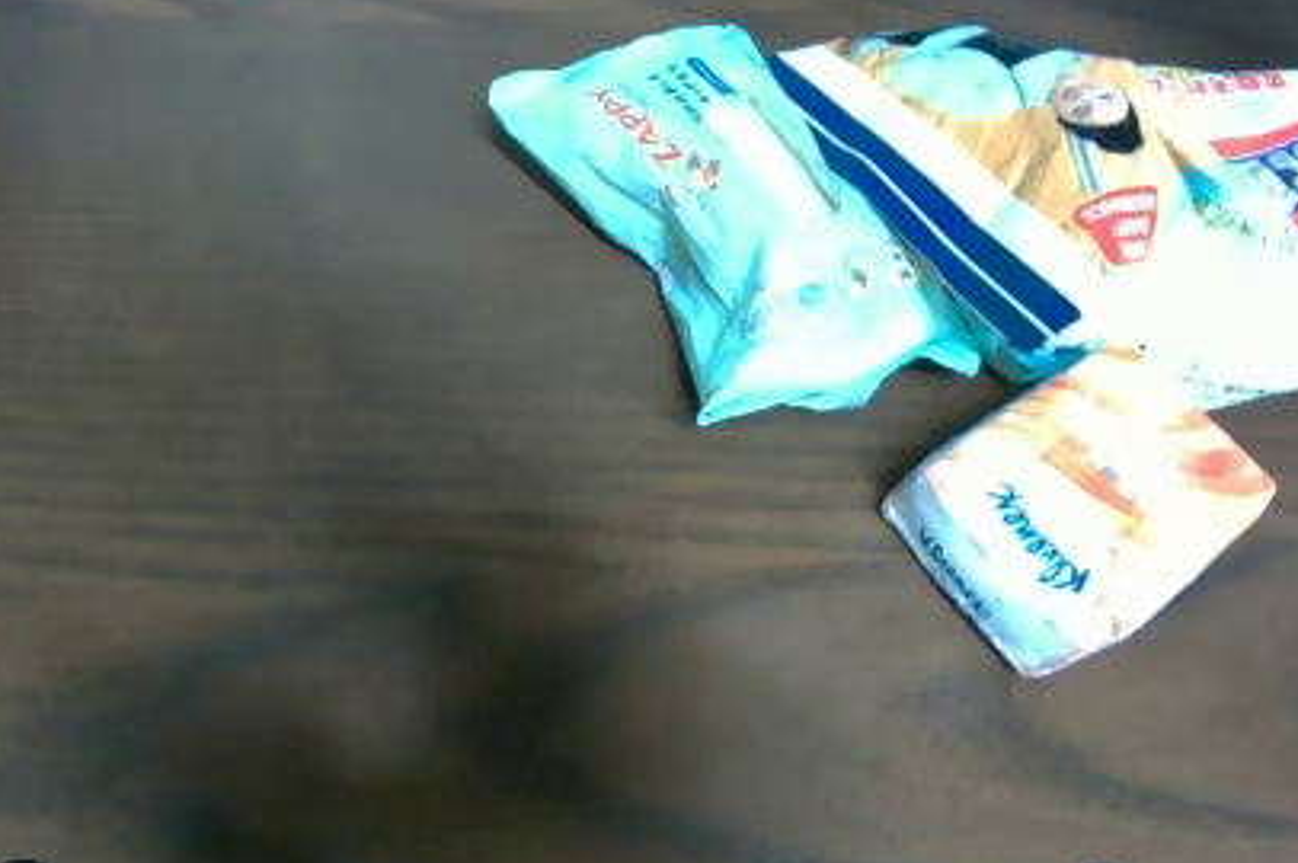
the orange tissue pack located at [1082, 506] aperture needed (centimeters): 7.5
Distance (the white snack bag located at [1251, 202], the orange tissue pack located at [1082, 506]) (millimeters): 102
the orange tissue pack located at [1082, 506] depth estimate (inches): 9.3
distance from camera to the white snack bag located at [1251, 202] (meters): 0.263
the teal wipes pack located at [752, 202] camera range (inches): 10.0
